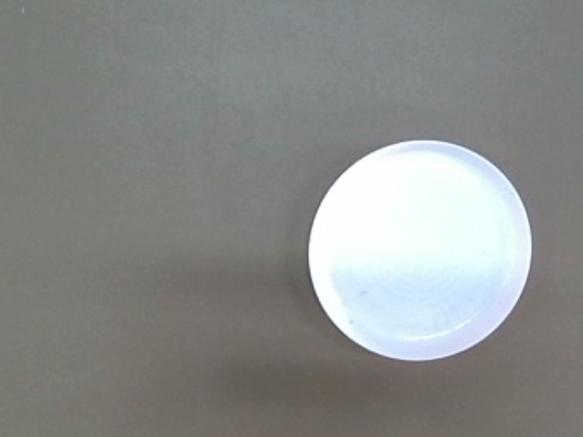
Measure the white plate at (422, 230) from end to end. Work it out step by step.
Real span: about 18.5 cm
Edge pixels: (309, 250), (530, 250)
Apparent span = 530 - 309 = 221 px
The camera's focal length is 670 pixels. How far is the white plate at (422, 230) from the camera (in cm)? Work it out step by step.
Depth = focal length * real span / apparent span = 670 * 18.5 / 221 = 56.1 cm
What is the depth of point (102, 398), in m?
0.594
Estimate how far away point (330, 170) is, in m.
0.554
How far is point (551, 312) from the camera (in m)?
0.582
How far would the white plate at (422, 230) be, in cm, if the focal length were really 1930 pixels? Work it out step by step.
Depth = focal length * real span / apparent span = 1930 * 18.5 / 221 = 161.6 cm
